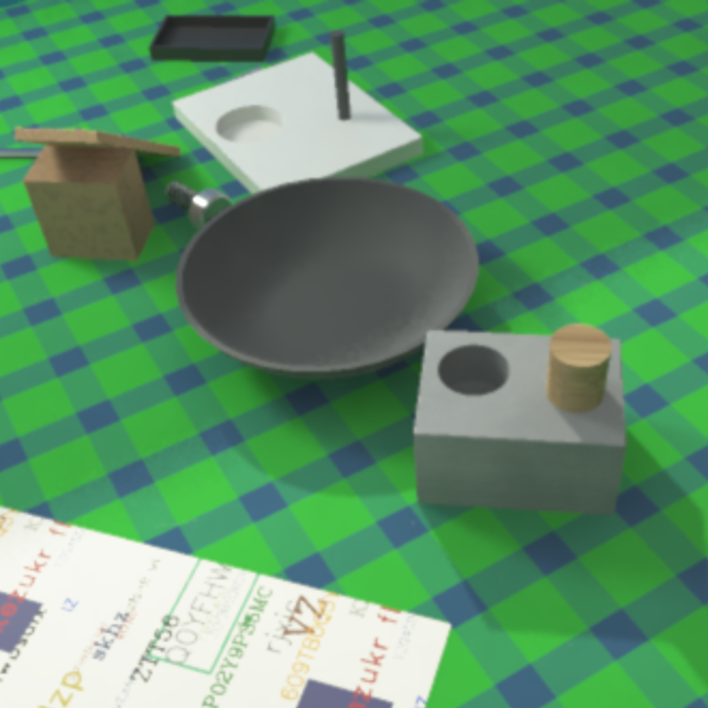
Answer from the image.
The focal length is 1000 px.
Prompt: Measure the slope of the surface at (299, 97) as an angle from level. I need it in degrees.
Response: About 0 degrees

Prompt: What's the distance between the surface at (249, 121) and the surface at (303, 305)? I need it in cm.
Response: About 18.2 cm

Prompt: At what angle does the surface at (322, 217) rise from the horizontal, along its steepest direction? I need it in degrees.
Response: About 45 degrees

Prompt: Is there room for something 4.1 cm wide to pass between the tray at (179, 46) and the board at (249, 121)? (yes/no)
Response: No

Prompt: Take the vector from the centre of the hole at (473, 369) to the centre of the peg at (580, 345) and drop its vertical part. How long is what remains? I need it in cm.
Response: About 4.1 cm

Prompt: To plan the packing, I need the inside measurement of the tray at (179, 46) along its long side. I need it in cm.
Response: About 7.3 cm

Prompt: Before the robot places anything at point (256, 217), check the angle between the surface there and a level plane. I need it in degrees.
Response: About 55 degrees

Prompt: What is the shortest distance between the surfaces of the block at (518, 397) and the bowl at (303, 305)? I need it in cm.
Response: About 0.4 cm

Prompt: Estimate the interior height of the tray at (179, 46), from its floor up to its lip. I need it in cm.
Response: About 0.8 cm

